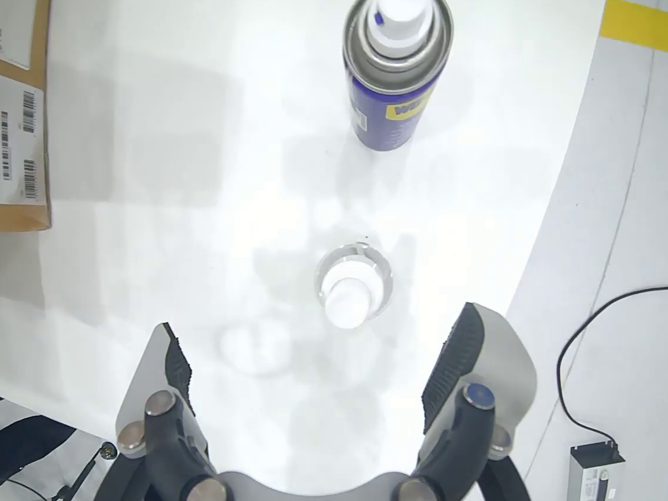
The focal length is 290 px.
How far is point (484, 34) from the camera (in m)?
0.16
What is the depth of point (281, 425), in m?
0.27
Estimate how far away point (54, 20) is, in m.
0.20
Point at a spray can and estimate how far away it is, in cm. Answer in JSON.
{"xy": [396, 72], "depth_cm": 10.4}
